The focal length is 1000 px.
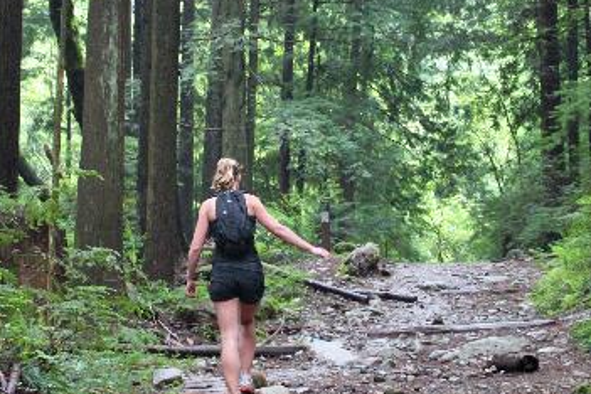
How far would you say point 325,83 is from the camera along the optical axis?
30667 millimetres

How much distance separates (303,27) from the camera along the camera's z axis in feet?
95.1

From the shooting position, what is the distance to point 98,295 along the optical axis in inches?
363

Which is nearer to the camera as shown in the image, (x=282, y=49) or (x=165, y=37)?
(x=165, y=37)

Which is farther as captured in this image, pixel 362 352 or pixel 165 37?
pixel 165 37

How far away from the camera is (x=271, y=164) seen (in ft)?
108

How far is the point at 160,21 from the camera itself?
15.3 meters

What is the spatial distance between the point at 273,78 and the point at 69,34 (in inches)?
542

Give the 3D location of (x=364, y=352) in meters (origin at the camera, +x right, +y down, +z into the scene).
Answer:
(0.86, 1.94, 12.51)

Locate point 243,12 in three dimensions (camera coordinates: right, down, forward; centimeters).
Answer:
(-108, -382, 2077)

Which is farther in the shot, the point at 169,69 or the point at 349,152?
the point at 349,152

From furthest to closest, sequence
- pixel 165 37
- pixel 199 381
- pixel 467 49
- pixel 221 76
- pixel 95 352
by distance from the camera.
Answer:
1. pixel 467 49
2. pixel 221 76
3. pixel 165 37
4. pixel 199 381
5. pixel 95 352

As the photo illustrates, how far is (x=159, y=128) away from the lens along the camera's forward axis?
15366mm

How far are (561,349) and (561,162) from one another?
1578 cm

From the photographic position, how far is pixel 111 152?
42.8 feet

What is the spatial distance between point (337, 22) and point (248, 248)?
22099 mm

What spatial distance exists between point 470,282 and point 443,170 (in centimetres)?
1266

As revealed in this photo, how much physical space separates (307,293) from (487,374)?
20.3ft

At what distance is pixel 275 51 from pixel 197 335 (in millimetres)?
17433

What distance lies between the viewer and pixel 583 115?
2189 centimetres

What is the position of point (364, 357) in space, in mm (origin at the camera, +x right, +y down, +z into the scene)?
(837, 1950, 12198)

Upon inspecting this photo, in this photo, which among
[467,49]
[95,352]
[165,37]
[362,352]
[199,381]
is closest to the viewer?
[95,352]

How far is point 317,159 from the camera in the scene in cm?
2771
